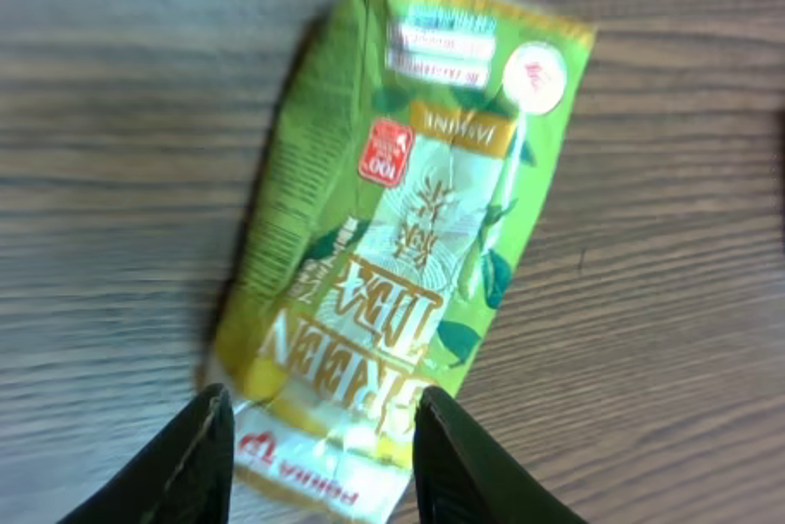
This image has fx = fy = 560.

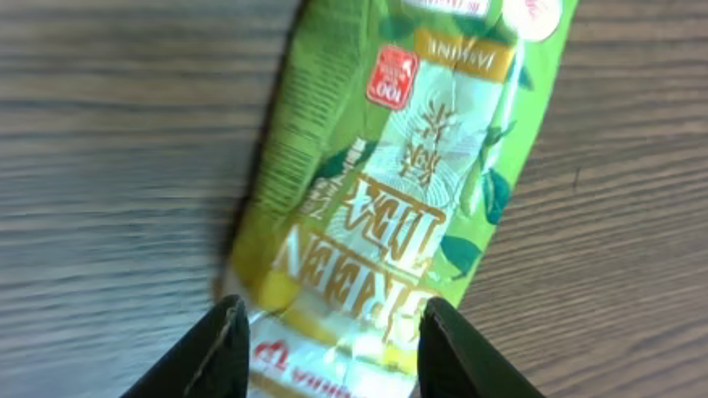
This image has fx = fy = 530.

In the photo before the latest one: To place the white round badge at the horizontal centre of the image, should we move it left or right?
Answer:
Left
